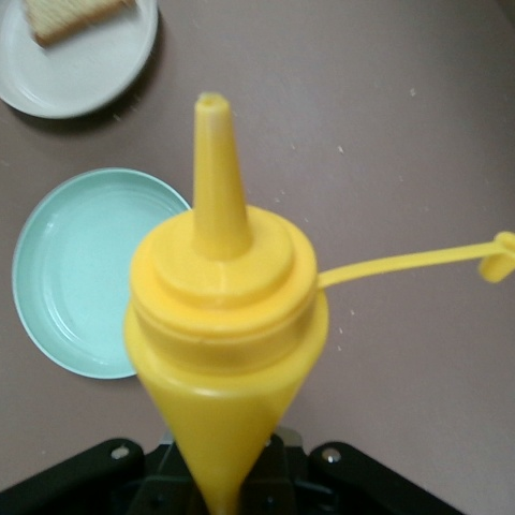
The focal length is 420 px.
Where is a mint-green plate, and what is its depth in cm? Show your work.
Pixel: (78, 240)
Opposite edges: (57, 363), (121, 168)
Span in the image = sqrt((121 - 57)^2 + (363 - 168)^2) = 205 px
Physical span: about 19.5 cm
Depth = focal length * physical span / span in the image = 420 * 19.5 / 205 = 40.0 cm
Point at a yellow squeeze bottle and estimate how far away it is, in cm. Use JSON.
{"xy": [226, 317], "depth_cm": 7.9}
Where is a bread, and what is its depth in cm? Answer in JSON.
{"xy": [55, 20], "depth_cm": 43.4}
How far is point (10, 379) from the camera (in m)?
0.422
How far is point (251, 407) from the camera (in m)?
0.087
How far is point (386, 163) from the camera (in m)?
0.394
